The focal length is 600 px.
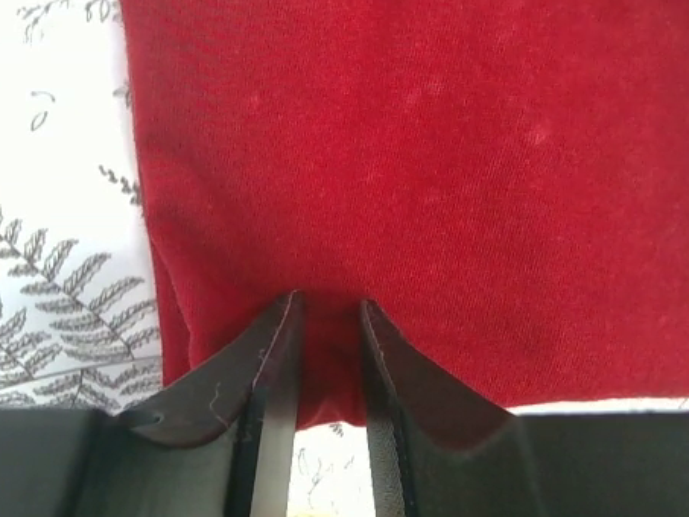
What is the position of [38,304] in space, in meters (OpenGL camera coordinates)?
(-0.073, -0.011, -0.140)

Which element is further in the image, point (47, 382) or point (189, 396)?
point (47, 382)

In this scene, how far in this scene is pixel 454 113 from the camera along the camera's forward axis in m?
0.138

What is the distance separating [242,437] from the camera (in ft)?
0.217

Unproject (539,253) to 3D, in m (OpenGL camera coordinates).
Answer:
(0.049, 0.001, -0.151)

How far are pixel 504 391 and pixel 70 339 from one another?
11.2cm

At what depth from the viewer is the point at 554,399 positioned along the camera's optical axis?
0.545 feet

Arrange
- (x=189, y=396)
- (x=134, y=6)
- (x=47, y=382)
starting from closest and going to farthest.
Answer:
(x=189, y=396)
(x=134, y=6)
(x=47, y=382)

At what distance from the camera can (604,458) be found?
33 millimetres

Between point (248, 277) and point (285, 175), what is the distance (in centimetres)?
2.6

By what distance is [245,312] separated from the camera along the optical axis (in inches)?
5.57

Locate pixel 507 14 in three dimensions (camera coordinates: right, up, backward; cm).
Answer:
(3.7, 5.5, -13.4)

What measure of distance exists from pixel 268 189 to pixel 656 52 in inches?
3.93

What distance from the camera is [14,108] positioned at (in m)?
0.125

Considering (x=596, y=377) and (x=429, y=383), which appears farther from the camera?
(x=596, y=377)

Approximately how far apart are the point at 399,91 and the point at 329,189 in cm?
2.7

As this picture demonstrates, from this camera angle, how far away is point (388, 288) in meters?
0.145

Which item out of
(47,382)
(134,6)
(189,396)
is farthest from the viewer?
(47,382)

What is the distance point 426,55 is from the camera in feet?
0.438

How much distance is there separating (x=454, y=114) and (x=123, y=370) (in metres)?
0.103

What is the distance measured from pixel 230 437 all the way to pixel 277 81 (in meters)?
0.084

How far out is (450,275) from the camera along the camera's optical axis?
0.147m
